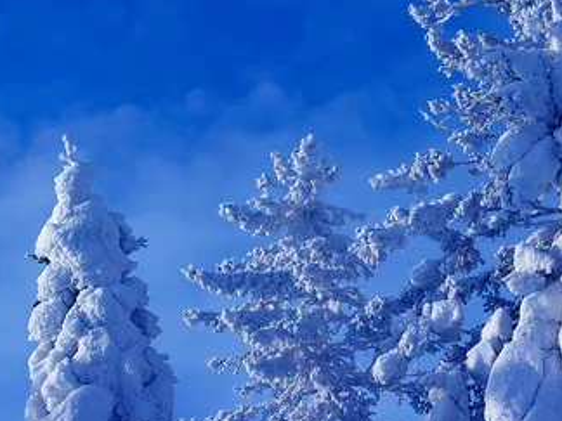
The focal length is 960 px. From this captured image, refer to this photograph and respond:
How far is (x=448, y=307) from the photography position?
1714 centimetres

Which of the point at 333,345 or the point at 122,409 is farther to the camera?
the point at 333,345

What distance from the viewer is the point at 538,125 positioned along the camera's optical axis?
54.8 feet

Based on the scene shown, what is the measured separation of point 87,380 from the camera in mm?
20454

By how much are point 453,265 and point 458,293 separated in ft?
3.37

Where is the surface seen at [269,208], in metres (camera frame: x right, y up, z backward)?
(-0.32, 0.05, -26.36)

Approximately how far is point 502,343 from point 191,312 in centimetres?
1061

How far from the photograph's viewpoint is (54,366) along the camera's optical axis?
68.6 ft

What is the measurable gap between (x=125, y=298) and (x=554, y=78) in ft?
34.2

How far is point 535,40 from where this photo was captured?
60.6ft

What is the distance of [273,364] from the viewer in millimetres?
24069

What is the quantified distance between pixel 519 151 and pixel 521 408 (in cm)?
430

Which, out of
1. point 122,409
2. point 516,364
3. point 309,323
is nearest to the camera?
point 516,364

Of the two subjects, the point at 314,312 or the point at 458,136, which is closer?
the point at 458,136

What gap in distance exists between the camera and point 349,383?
24768 mm

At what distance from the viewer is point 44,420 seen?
2018 centimetres

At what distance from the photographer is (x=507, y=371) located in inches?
595

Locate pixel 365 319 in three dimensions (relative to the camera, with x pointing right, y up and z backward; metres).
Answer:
(1.68, -2.19, -19.34)

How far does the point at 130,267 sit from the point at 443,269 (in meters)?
7.93

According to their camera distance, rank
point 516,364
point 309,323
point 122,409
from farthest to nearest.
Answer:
point 309,323 > point 122,409 > point 516,364

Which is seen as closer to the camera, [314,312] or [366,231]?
[366,231]

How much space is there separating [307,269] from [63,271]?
21.5 feet

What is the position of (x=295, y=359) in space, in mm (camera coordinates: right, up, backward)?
(373, -3849, -24760)
